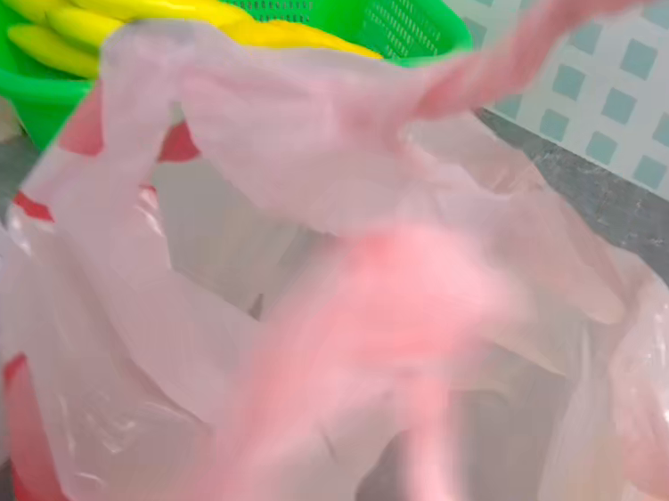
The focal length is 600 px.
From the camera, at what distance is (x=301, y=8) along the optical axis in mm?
716

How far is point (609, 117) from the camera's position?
630mm

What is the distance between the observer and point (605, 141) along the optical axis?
25.37 inches

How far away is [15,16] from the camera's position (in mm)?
591

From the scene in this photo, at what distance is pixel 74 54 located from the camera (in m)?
0.57
